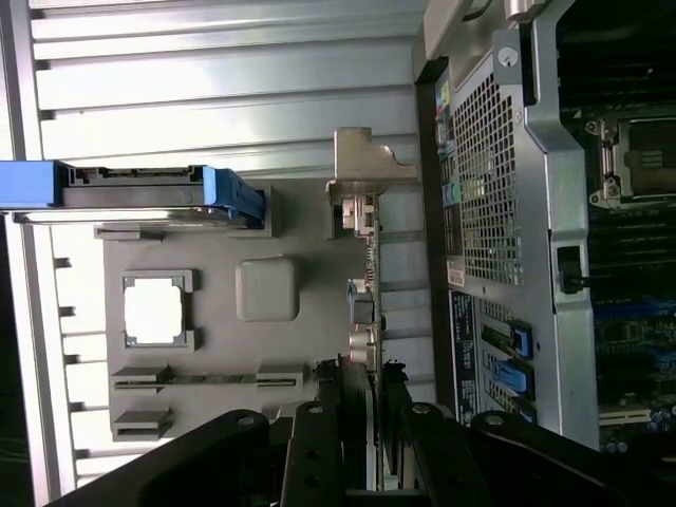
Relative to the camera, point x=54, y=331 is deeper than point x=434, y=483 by 26 centimeters.
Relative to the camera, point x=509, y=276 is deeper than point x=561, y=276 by 4 centimeters.
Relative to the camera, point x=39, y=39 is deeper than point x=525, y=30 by 15 centimeters.
